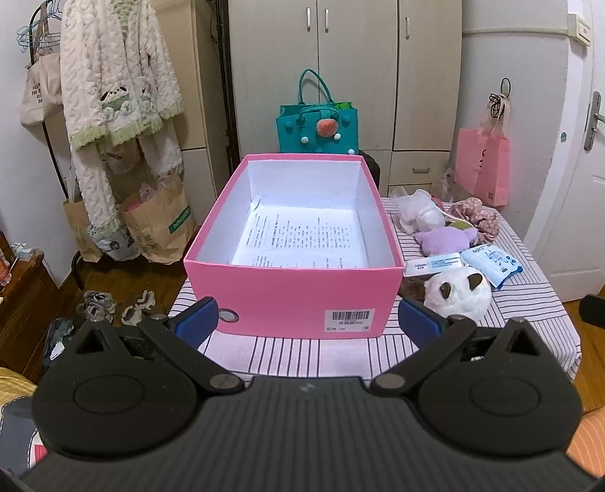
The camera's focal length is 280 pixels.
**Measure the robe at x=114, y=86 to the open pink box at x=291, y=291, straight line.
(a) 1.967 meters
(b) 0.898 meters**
b

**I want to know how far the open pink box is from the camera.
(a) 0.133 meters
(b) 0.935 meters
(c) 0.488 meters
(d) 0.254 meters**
d

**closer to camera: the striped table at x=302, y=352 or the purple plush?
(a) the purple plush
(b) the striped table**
b

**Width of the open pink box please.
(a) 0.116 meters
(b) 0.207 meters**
b

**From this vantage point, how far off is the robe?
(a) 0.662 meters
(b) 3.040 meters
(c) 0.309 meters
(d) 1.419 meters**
a

